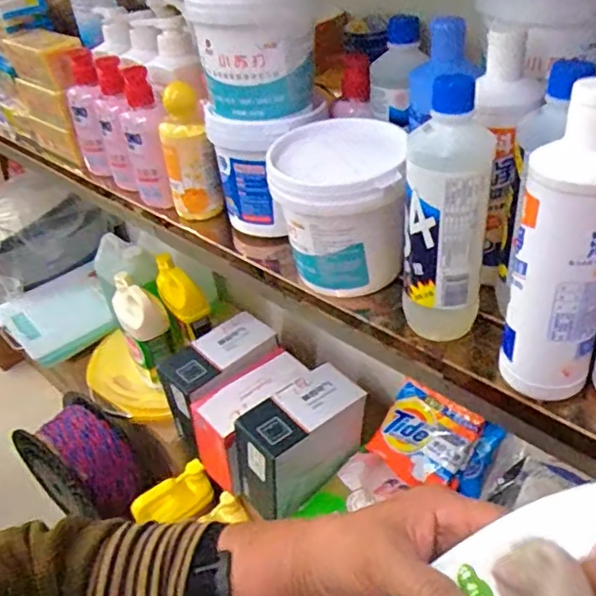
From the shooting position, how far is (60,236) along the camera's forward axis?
138.4cm

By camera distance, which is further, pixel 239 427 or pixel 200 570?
pixel 239 427

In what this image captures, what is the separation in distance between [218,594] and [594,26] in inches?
18.43

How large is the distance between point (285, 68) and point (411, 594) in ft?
1.415

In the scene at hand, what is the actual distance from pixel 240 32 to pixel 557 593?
1.531 feet

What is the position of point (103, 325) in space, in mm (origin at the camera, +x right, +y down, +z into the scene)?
(-409, 57, 1248)

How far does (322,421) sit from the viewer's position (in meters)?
0.888

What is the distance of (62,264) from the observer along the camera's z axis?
1.388 m

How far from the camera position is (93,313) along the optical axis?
4.198 feet

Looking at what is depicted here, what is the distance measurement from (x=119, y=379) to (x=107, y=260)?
238 millimetres

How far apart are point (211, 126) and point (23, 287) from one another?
3.175 ft

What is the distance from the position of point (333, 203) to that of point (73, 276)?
107.4 centimetres

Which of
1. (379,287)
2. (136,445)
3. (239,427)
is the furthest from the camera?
(136,445)

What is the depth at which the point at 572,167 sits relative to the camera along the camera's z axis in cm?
32.5

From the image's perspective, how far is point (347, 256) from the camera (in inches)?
19.84

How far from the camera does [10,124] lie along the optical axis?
93.0 centimetres

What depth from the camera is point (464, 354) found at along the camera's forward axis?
464mm

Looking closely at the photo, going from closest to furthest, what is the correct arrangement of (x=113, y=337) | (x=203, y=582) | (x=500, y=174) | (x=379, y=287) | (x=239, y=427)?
(x=203, y=582) < (x=500, y=174) < (x=379, y=287) < (x=239, y=427) < (x=113, y=337)

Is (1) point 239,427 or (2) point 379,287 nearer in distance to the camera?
(2) point 379,287

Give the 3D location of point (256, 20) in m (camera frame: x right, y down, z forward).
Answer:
(-0.036, -0.238, 0.490)

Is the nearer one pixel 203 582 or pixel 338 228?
pixel 203 582

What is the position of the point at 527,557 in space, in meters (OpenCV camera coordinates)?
(0.083, 0.094, 0.213)

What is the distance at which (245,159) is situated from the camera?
566 millimetres
